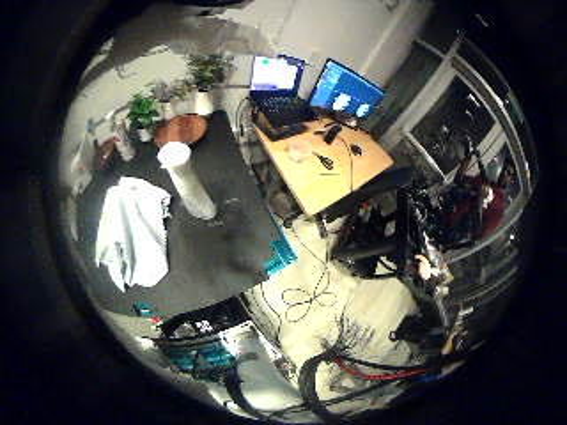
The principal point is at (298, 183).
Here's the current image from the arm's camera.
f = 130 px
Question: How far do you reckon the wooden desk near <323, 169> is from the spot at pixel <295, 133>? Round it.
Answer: About 29 centimetres

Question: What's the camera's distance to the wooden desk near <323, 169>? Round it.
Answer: About 71 centimetres

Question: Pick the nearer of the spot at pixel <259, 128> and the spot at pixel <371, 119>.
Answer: The spot at pixel <259, 128>

